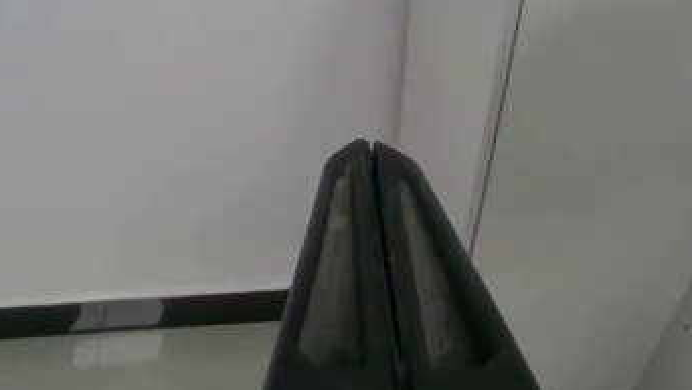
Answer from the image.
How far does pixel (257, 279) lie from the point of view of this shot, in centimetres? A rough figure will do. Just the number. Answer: 104
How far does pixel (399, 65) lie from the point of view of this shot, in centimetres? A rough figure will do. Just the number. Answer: 84
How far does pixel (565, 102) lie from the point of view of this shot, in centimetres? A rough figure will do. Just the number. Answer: 56
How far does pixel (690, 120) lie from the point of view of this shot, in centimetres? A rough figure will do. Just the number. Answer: 59
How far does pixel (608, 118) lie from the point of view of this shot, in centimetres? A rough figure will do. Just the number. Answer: 57
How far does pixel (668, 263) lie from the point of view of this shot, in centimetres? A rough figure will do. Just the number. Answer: 71
